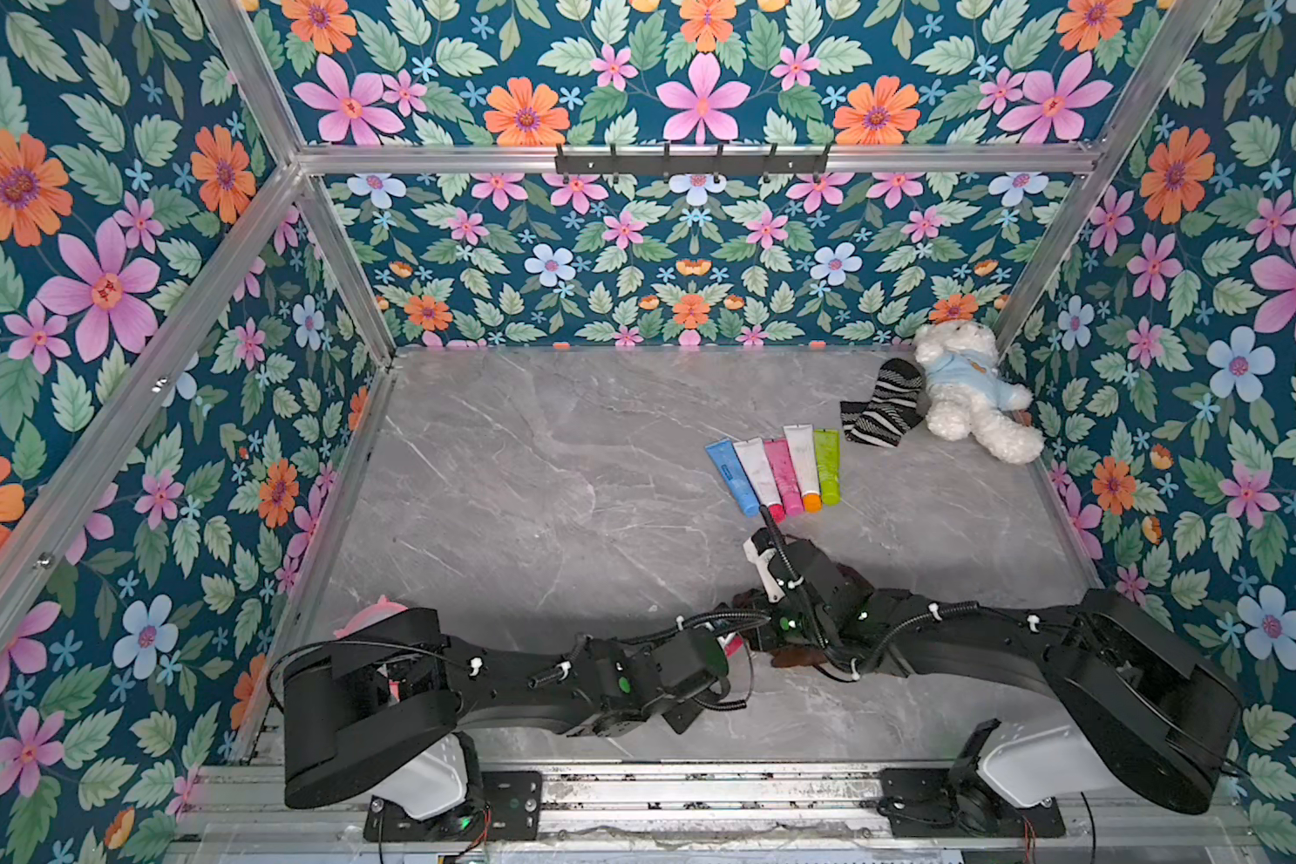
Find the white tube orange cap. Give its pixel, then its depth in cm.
(801, 438), 108.2 cm
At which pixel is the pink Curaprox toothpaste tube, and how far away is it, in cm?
(779, 452), 106.4 cm
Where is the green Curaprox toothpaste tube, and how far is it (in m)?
(828, 441), 1.080 m
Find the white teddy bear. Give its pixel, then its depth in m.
(969, 398), 1.044 m
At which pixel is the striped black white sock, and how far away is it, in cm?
(899, 399), 112.1 cm
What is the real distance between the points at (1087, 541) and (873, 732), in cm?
50.1
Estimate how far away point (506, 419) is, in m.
1.12
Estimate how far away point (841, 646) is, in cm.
66.6
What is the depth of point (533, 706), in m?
0.52
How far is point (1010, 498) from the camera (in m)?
1.02
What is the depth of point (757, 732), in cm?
80.8
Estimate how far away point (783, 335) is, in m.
1.24
